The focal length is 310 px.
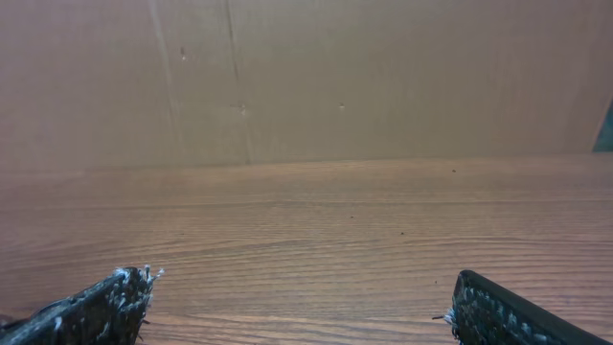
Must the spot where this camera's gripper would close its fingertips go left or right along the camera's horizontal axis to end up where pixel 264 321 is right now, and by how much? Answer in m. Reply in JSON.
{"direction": "left", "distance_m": 0.038}

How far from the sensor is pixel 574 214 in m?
0.408

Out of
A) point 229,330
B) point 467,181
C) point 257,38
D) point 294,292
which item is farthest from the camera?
point 257,38

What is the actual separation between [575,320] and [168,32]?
0.686 m

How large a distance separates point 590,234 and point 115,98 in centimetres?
80.0

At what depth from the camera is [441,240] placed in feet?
1.260

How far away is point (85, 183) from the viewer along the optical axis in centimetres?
62.9

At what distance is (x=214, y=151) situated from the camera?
0.650 metres

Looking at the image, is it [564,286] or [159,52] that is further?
[159,52]

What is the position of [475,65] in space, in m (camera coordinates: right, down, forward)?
(0.298, -0.183, 0.537)

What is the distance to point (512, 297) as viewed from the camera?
2.94 inches

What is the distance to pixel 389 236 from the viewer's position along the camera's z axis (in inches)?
15.75

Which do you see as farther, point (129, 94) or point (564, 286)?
point (129, 94)

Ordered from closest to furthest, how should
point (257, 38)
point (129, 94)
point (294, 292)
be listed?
1. point (294, 292)
2. point (257, 38)
3. point (129, 94)

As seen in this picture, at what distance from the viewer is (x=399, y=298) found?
31.0 centimetres

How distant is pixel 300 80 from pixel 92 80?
0.415 meters

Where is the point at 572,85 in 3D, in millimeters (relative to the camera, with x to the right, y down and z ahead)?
(466, -148, 535)

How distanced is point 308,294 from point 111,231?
32.7 centimetres

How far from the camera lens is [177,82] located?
599mm

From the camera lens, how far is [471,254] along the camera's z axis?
0.357 m

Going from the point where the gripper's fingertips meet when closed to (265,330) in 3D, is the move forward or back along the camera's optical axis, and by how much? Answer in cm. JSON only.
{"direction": "forward", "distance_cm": 19.6}

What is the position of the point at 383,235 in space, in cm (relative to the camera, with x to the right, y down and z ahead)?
(10.3, 8.3, 40.3)

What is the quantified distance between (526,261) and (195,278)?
373 mm

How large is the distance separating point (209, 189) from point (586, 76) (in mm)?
683

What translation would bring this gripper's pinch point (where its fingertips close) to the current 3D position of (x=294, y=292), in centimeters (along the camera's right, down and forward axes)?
(-1.0, 9.4, 23.4)

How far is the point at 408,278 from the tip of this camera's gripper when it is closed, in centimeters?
27.6
